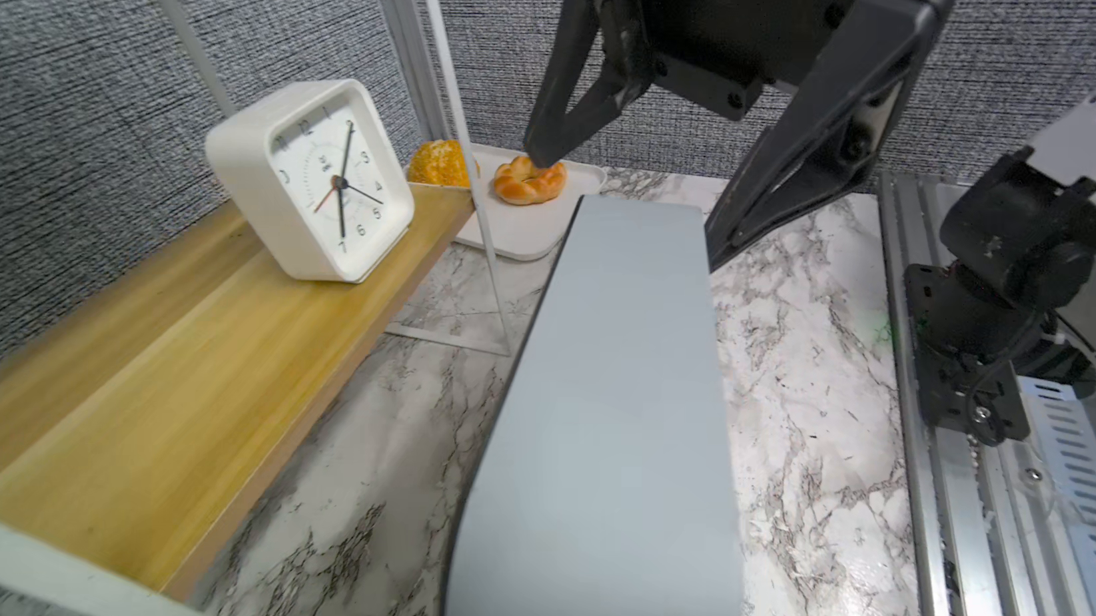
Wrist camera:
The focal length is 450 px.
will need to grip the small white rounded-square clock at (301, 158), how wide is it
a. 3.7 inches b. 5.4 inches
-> a
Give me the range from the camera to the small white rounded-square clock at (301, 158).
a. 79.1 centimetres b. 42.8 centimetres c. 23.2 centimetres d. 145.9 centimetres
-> c
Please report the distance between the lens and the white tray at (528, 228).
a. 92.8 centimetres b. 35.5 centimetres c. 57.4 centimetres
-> c
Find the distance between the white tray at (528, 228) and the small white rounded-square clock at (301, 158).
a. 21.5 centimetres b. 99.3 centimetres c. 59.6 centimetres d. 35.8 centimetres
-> d
